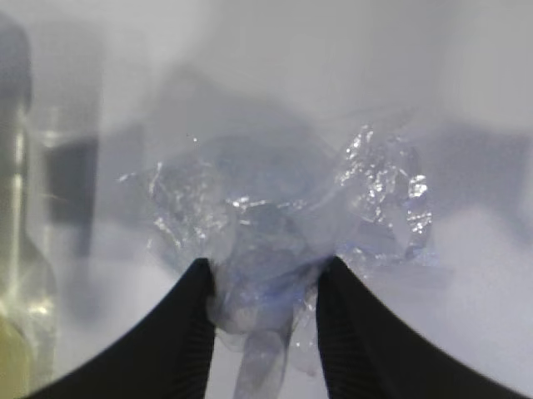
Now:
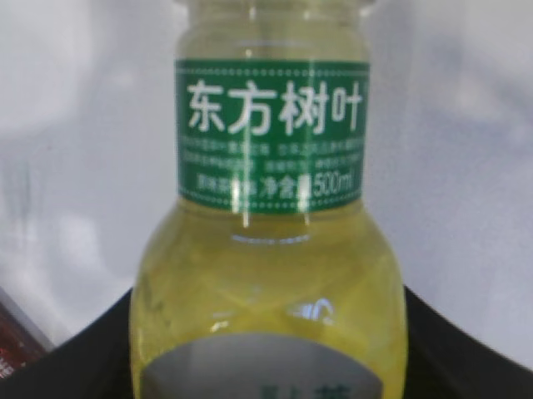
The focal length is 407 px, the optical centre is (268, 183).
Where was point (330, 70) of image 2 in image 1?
moved
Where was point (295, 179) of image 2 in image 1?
out of view
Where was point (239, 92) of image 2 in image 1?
out of view
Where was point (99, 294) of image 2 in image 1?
out of view
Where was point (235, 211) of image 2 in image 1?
out of view
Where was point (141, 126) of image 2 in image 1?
out of view
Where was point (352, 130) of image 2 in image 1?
moved
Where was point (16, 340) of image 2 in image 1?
out of view
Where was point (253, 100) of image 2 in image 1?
out of view
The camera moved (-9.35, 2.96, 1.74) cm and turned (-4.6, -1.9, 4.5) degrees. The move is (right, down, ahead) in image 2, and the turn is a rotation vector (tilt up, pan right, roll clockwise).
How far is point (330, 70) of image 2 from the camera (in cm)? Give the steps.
Match in image 1: it moved, so can't triangulate
Depth ≈ 7.0 cm
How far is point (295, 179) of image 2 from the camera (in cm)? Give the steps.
Match in image 1: out of view, so can't triangulate
Depth ≈ 7.3 cm
